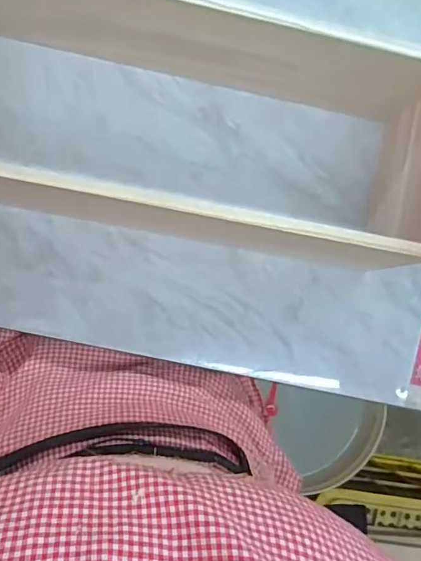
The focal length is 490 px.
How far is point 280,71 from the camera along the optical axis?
1.304 ft

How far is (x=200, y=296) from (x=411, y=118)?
196mm

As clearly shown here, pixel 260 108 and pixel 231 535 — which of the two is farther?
pixel 260 108

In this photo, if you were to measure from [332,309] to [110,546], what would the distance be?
27.8 cm

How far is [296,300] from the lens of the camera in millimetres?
405

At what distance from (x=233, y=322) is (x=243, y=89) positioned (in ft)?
0.585

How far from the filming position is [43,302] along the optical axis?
14.31 inches

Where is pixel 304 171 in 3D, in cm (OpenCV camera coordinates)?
(7.1, -8.3, 41.2)

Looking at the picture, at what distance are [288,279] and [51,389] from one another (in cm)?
20.6

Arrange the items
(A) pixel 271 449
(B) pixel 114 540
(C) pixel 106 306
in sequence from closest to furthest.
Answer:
(B) pixel 114 540 < (C) pixel 106 306 < (A) pixel 271 449

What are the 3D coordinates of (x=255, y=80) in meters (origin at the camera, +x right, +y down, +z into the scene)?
(0.031, -0.148, 0.400)

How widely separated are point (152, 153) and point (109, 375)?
0.175m

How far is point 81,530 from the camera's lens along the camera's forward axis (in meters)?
0.182

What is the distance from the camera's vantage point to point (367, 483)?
899 mm

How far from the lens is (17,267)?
0.360m

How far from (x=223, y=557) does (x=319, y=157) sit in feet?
1.038

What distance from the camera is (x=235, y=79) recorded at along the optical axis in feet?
1.312

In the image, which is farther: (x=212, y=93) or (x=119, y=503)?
(x=212, y=93)

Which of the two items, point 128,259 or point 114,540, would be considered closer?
point 114,540

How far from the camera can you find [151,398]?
0.385m

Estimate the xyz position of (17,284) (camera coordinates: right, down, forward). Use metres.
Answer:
(-0.145, 0.004, 0.360)

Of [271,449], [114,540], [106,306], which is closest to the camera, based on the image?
[114,540]

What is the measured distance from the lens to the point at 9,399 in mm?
356
